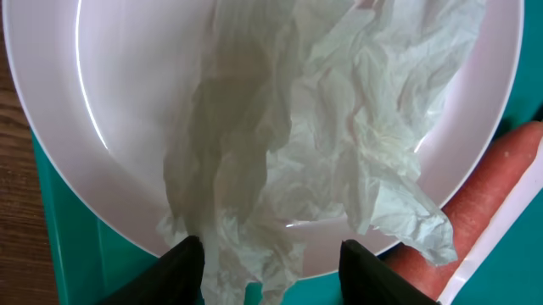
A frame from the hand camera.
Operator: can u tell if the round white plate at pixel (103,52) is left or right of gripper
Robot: Left.
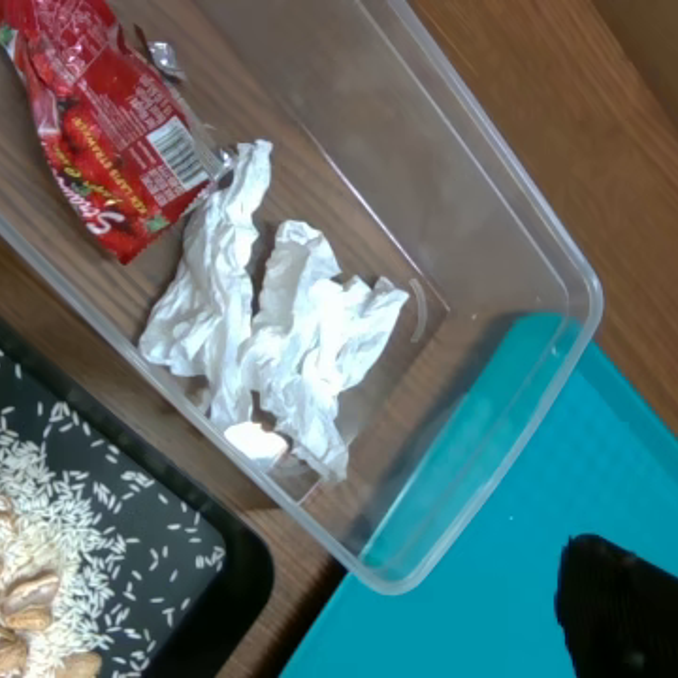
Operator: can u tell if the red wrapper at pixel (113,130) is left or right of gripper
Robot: Left.
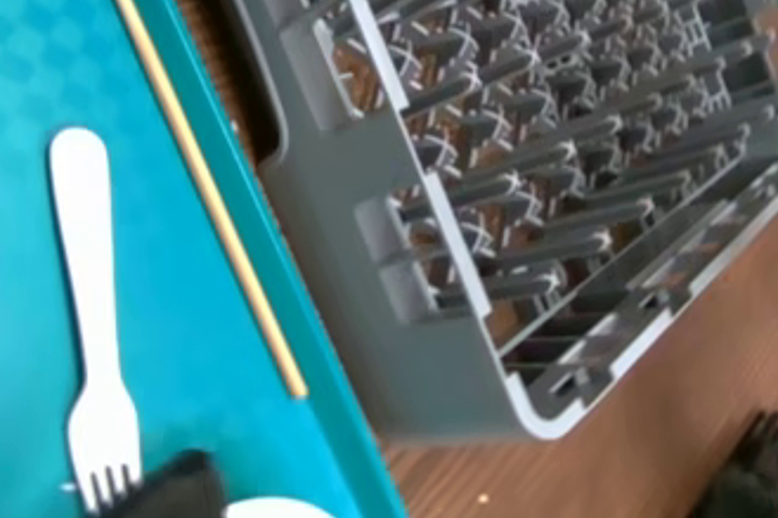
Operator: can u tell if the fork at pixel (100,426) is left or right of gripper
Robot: Left.
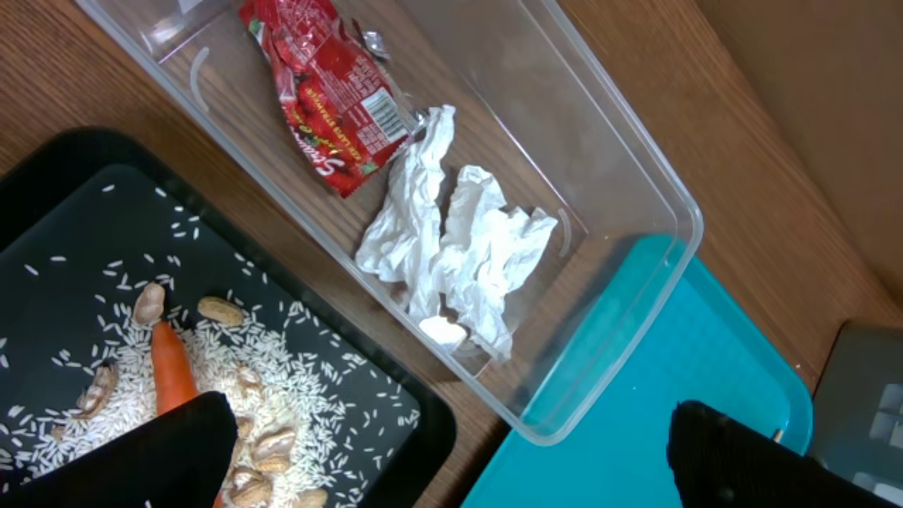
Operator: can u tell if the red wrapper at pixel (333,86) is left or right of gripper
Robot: Left.
